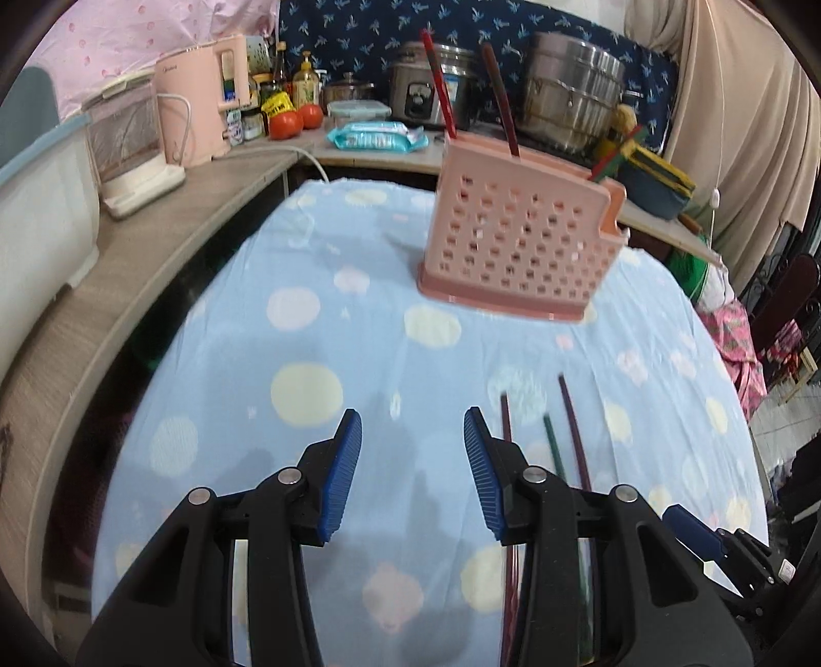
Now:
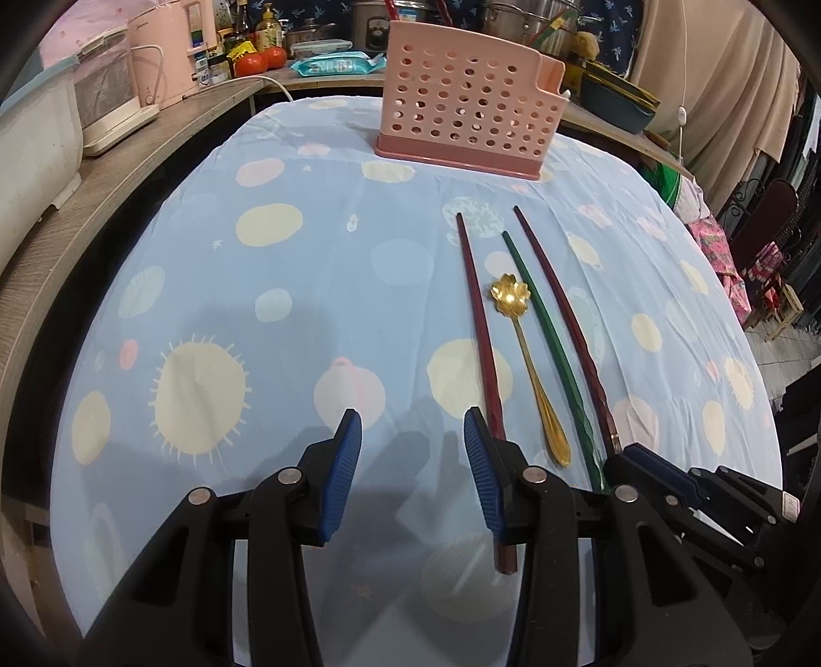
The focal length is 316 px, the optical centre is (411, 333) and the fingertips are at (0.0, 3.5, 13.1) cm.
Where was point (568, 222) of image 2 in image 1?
[606, 384]
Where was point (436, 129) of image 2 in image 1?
[487, 273]
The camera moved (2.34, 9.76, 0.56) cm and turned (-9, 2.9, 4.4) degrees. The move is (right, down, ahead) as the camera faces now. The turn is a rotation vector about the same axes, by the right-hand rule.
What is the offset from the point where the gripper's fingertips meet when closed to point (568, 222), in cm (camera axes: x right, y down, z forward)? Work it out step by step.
Match in image 1: (606, 384)
Lens distortion: too large to triangulate
Depth by eye ≈ 25.6 cm
Right of the camera ≈ 14.6 cm
Down from the camera ≈ -10.3 cm
From the fingertips = (right, down, depth) - fingertips = (14.6, -10.3, 25.6) - (0.0, 3.5, 13.1) = (14.6, -13.8, 12.5) cm
Between the fingers? no
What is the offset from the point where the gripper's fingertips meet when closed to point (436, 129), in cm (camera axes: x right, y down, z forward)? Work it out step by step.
Match in image 1: (487, 273)
Lens distortion: too large to triangulate
Depth by eye ≈ 25.8 cm
Right of the camera ≈ 2.4 cm
Down from the camera ≈ -19.6 cm
From the fingertips = (right, down, depth) - fingertips = (2.4, -19.6, 25.8) - (0.0, 3.5, 13.1) = (2.4, -23.1, 12.7) cm
Between the fingers? no
